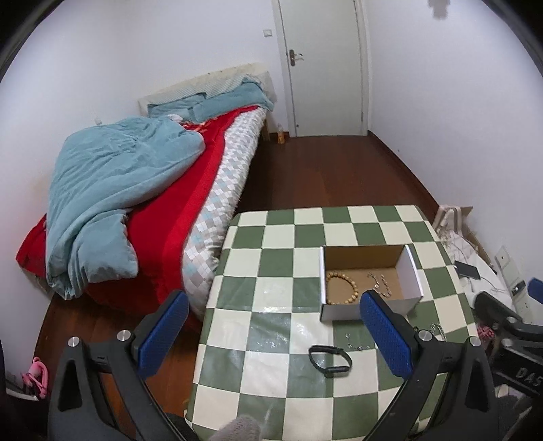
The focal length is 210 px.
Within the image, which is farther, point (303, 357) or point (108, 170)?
point (108, 170)

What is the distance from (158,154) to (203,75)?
1.718 m

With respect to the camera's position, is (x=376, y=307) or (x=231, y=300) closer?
(x=376, y=307)

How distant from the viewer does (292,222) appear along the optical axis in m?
0.541

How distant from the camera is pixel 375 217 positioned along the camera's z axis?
0.516 meters

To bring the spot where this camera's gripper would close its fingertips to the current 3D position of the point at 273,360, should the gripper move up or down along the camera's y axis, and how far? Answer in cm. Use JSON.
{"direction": "down", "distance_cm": 18.4}

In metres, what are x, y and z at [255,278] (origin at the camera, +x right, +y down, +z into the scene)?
(-0.038, 0.101, 0.430)

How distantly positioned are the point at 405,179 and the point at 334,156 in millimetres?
686

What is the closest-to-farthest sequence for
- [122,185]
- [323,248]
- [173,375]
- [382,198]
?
1. [323,248]
2. [122,185]
3. [173,375]
4. [382,198]

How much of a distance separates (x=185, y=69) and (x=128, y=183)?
2.003 metres

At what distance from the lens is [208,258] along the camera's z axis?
1.609 feet

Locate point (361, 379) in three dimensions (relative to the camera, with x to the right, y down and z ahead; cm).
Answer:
(14.3, 24.3, 25.1)

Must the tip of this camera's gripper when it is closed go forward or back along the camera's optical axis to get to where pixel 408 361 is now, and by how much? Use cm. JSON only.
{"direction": "back", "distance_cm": 7.8}

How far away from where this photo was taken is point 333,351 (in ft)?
0.950

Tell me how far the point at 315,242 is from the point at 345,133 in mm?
2177

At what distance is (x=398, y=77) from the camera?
111.3 centimetres

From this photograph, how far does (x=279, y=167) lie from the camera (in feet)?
5.644

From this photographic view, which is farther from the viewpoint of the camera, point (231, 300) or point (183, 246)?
point (183, 246)

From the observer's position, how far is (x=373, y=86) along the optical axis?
5.366 ft

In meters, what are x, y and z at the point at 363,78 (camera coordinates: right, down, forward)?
(0.980, -1.638, 1.648)

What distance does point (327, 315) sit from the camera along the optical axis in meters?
0.325

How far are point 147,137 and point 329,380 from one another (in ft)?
3.602

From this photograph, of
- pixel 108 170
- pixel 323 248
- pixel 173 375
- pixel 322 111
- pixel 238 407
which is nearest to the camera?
pixel 238 407

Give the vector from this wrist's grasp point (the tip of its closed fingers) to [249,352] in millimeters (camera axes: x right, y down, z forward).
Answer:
(-41, 178, 184)

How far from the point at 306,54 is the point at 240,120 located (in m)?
1.195

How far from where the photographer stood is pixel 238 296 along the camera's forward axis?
40.3 centimetres

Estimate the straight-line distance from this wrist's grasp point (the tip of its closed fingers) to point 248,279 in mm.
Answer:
312
